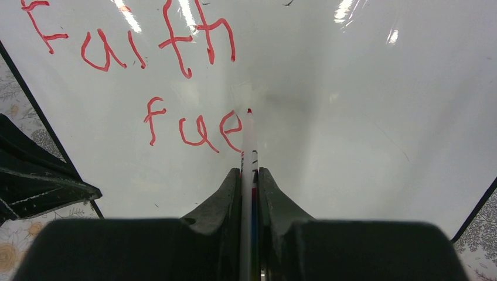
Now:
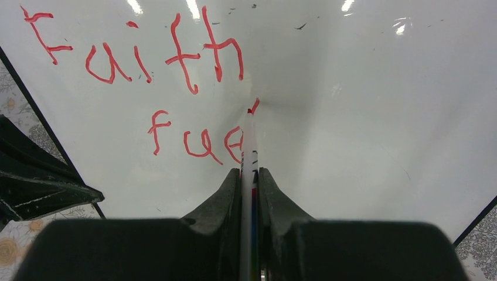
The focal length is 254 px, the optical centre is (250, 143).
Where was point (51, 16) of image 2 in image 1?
[47, 3]
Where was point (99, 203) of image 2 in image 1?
[97, 200]
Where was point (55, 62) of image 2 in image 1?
[51, 52]
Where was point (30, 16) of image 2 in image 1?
[26, 4]
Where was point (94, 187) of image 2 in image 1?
[91, 183]
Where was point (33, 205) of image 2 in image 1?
[30, 203]
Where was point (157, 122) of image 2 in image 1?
[152, 109]
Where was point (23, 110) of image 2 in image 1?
[26, 116]
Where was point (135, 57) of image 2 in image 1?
[129, 42]
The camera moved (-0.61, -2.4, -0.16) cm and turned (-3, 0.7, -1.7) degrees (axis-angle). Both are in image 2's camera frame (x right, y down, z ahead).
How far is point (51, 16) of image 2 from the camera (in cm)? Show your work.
Match in image 1: (47, 3)
Lens distortion: small
Corrected for the turn = (47, 3) rotated by (3, -0.7, 1.7) degrees = (40, -23)
Parallax in y = -23 - 16 = -39 px
Pixels from centre = -23 - 143 = -166 px
Depth = (focal length · move down - pixels from centre · move ahead) / parallax = (254 · (-2.4) - (-166) · (-0.16)) / (-39) = (-609.6 - 26.56) / (-39) = -636.16 / (-39) = 16.3 cm
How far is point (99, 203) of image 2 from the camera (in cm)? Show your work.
Match in image 1: (97, 200)
Lens distortion: small
Corrected for the turn = (97, 200) rotated by (3, -0.7, 1.7) degrees = (93, 182)
Parallax in y = 182 - 203 = -21 px
Pixels from centre = 182 - 143 = 39 px
Depth = (focal length · move down - pixels from centre · move ahead) / parallax = (254 · (-2.4) - 39 · (-0.16)) / (-21) = (-609.6 - (-6.24)) / (-21) = -603.36 / (-21) = 28.7 cm
